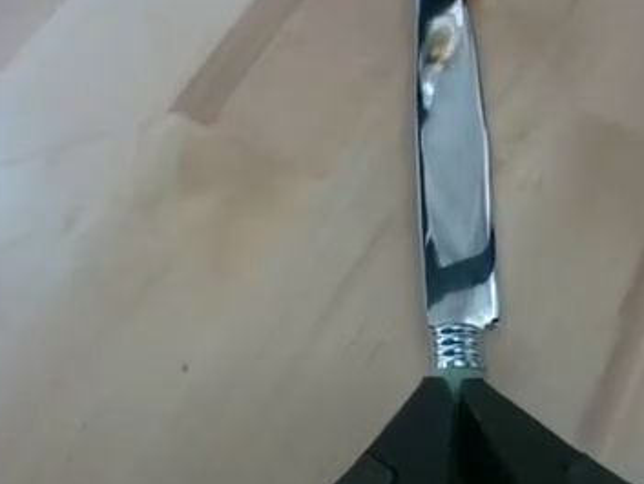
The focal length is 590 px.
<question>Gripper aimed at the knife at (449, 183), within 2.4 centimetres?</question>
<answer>No.</answer>
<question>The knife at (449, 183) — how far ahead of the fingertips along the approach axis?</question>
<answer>~1.5 inches.</answer>
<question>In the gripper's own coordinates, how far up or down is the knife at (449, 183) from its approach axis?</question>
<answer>1.4 inches up.</answer>
